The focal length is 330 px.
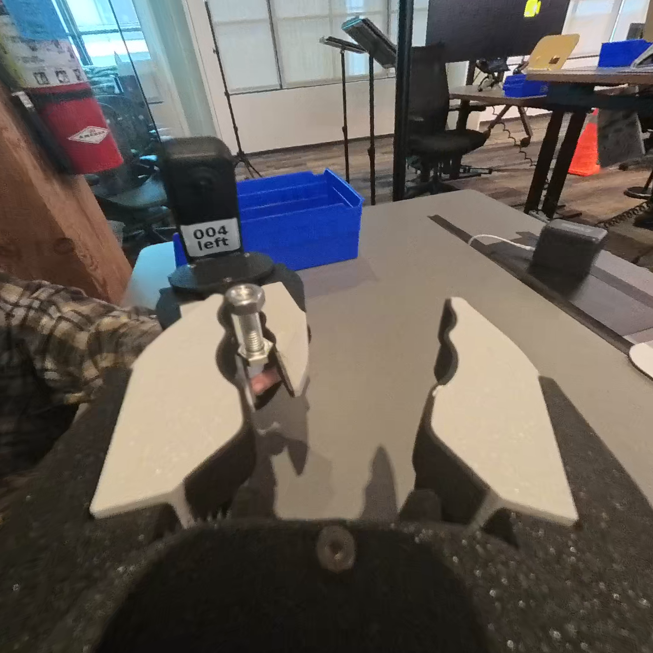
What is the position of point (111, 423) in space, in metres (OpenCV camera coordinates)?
(-0.046, 0.021, 0.074)

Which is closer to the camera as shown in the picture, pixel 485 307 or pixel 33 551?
pixel 33 551

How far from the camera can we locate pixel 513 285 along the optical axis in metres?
0.465

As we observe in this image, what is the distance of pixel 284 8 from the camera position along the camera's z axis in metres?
3.792

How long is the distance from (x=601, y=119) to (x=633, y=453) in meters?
2.868

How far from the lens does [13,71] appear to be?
52.4 centimetres

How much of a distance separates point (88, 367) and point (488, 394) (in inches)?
15.26

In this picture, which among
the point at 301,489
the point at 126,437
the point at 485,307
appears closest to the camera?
the point at 126,437

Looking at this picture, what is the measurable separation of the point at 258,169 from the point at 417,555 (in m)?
4.425

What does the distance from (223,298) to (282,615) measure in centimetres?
9.3

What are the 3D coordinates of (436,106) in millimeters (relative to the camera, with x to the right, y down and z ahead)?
(816, -1636, 2383)

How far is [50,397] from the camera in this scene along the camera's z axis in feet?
1.245

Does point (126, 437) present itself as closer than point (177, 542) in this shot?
No

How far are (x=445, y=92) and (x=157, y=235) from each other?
2.326 m

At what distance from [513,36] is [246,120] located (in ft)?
10.390

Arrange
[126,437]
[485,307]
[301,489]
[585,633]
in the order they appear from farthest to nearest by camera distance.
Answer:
[485,307]
[301,489]
[126,437]
[585,633]

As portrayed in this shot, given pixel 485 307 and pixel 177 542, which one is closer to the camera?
pixel 177 542

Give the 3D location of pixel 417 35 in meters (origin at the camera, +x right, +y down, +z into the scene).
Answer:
(1.210, -3.860, 4.253)

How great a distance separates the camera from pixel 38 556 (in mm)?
53

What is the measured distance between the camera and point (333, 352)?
395 millimetres

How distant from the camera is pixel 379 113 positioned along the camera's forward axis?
4.616 metres

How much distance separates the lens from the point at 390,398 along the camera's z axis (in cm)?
33.5

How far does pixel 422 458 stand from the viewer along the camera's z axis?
2.99 inches
